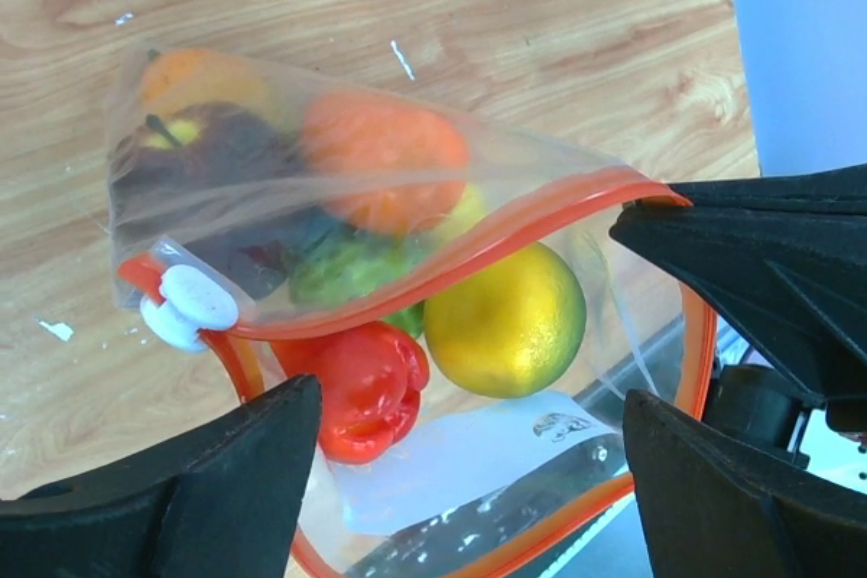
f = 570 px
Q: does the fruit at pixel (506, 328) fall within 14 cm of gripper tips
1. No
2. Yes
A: 2
